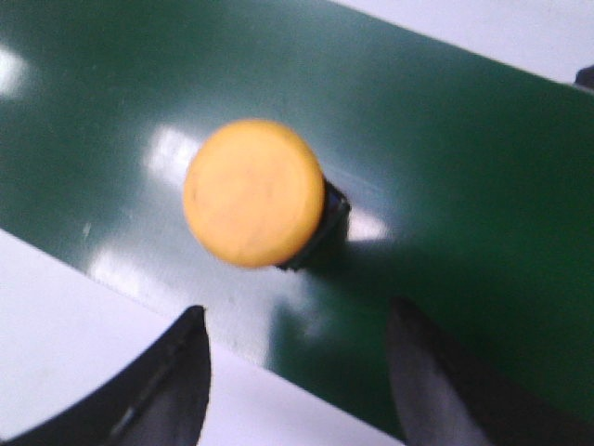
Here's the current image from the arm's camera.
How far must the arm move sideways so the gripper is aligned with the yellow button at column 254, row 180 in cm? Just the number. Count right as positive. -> -1.2
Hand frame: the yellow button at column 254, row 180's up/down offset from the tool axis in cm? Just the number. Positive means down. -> -4.1
